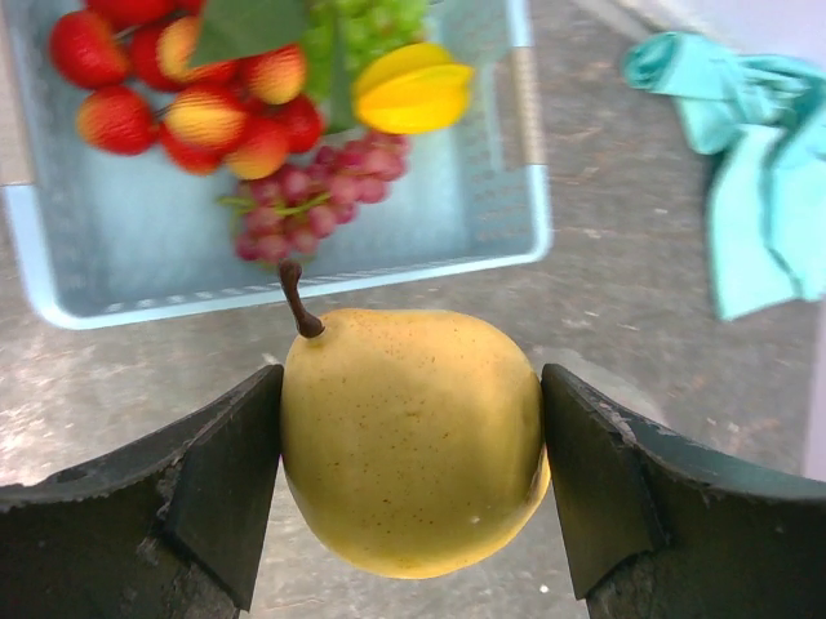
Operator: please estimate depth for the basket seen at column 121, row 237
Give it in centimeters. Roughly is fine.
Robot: 30
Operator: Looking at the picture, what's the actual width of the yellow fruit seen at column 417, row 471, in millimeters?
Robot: 65
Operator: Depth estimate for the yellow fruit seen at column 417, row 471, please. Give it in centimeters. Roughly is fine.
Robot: 11
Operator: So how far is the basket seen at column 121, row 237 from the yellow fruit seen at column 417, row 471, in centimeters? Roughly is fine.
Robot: 27
